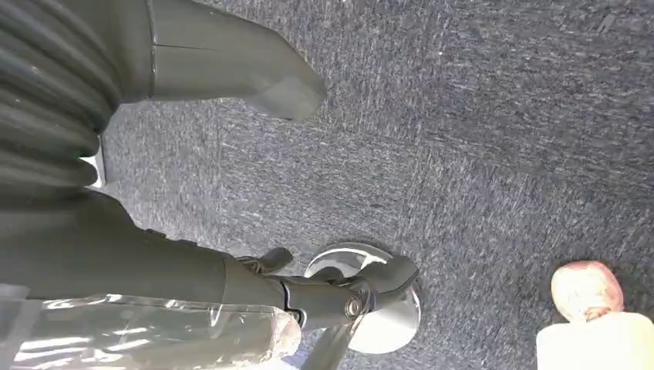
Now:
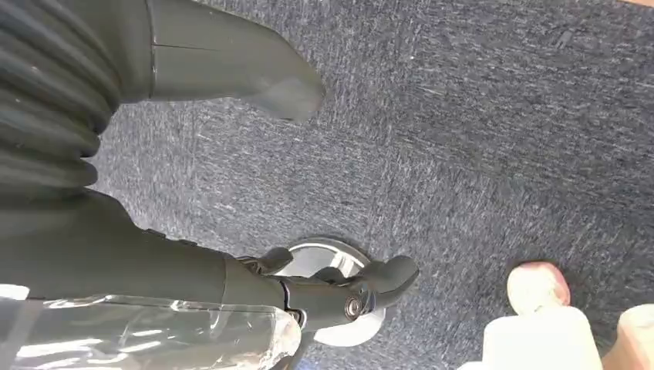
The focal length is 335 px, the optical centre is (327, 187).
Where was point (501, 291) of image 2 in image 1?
[545, 293]
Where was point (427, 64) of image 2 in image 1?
[457, 59]
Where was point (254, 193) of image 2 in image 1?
[280, 199]
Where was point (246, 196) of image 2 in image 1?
[272, 203]
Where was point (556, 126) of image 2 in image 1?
[600, 116]
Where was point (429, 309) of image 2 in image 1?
[466, 313]
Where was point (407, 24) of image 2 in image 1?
[434, 19]
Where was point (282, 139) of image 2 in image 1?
[308, 144]
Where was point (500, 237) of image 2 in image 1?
[542, 235]
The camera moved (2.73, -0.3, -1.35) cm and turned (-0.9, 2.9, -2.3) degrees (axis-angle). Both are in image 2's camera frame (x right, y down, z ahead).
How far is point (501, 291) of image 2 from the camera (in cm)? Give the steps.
Match in image 1: (545, 293)
Lens distortion: small
Corrected for the turn = (545, 293) rotated by (0.9, -2.9, 2.3) degrees = (517, 292)
Parallax in x = 517 - 501 = 16 px
Pixels from centre = 517 - 327 = 190 px
Depth = (focal length * move right - pixels from centre * move ahead) / parallax = (335 * 2.73 - 190 * (-1.35)) / 16 = (914.55 - (-256.5)) / 16 = 1171.05 / 16 = 73.2 cm
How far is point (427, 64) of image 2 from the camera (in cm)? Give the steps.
Match in image 1: (457, 59)
Lens distortion: small
Corrected for the turn = (457, 59) rotated by (0.9, -2.9, 2.3) degrees = (444, 60)
Parallax in x = 444 - 427 = 17 px
Pixels from centre = 444 - 327 = 117 px
Depth = (focal length * move right - pixels from centre * move ahead) / parallax = (335 * 2.73 - 117 * (-1.35)) / 17 = (914.55 - (-157.95)) / 17 = 1072.5 / 17 = 63.1 cm
